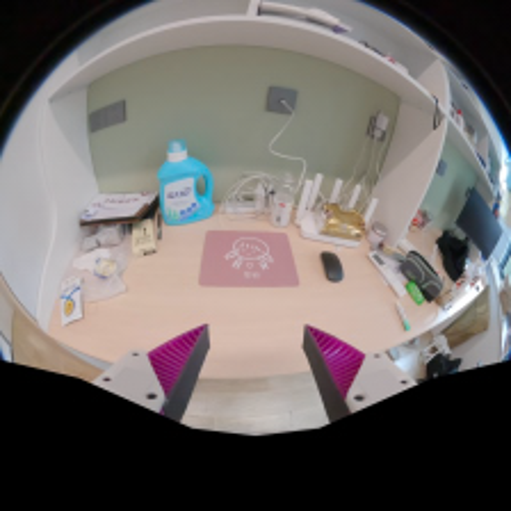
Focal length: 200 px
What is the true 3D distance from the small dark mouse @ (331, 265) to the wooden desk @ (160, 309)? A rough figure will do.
They're about 18 inches apart.

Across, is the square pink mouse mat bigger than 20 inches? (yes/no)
No.

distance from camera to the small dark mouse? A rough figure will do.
Estimated at 21 inches.

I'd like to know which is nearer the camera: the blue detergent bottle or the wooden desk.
The wooden desk, it seems.

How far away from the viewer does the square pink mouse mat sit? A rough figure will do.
22 inches or so.

